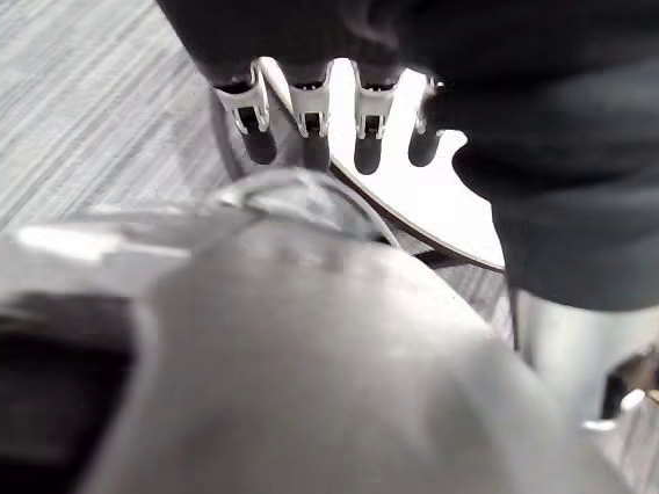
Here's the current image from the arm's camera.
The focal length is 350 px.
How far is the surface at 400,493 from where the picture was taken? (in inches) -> 4.2 in
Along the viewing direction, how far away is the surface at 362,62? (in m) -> 0.094 m
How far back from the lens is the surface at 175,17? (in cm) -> 8.0 cm
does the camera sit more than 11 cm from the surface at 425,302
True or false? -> True
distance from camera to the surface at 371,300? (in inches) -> 7.0 in
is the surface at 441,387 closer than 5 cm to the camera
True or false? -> False
